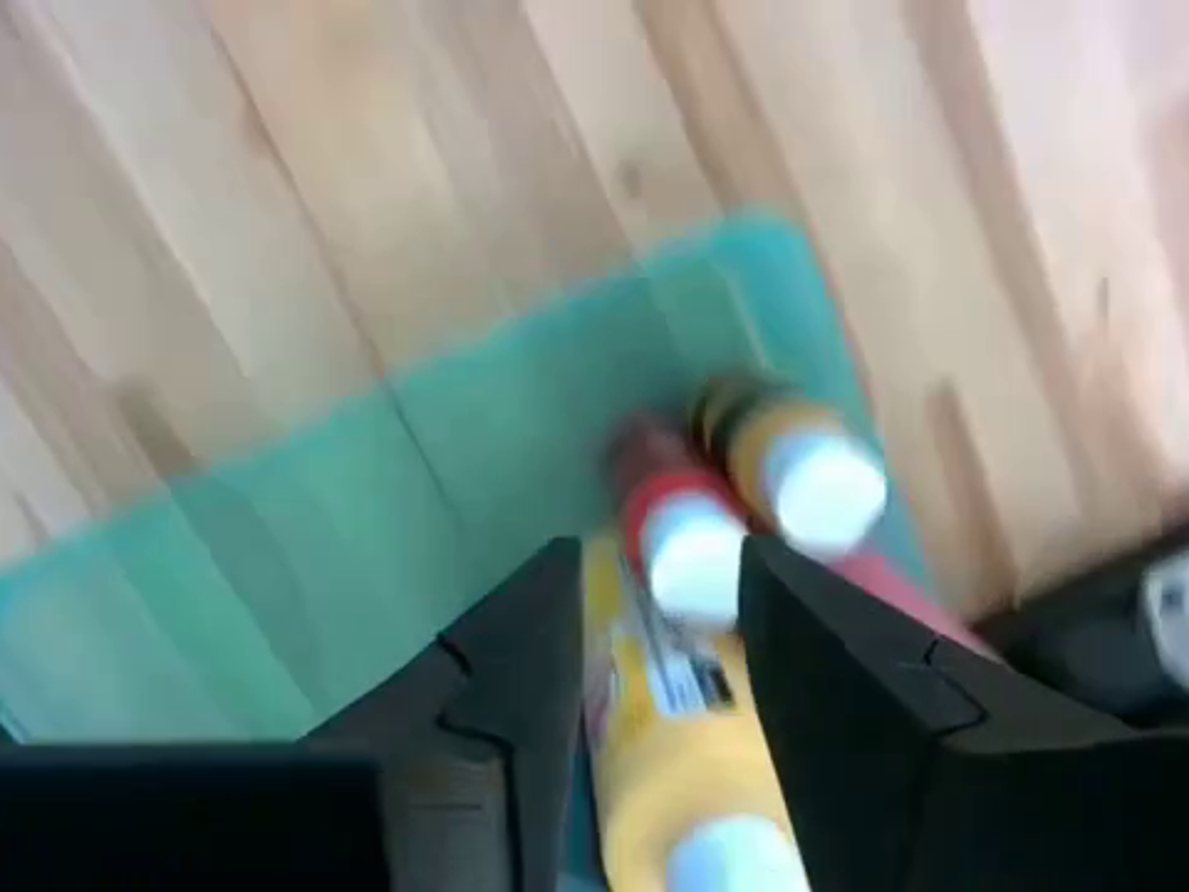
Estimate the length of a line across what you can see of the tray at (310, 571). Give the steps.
Real size: about 33.6 cm
Edge pixels: (0, 723), (837, 313)
Apparent size = sqrt((837 - 0)^2 + (723 - 313)^2) = 932 px
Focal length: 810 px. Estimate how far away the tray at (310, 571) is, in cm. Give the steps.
Distance = focal length * real size / apparent size = 810 * 33.6 / 932 = 29.2 cm
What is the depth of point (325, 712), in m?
0.301
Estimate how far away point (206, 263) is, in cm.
25.8
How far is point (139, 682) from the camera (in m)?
0.292
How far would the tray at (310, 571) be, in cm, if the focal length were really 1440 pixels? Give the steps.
Distance = focal length * real size / apparent size = 1440 * 33.6 / 932 = 51.9 cm
